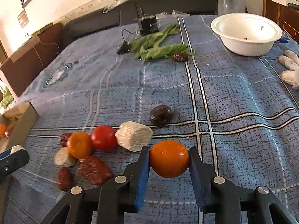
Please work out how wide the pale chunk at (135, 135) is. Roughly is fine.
4 centimetres
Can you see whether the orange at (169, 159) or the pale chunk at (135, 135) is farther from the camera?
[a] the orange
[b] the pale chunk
[b]
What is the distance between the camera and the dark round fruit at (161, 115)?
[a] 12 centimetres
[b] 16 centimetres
[b]
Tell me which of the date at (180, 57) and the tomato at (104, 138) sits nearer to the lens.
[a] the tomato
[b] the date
[a]
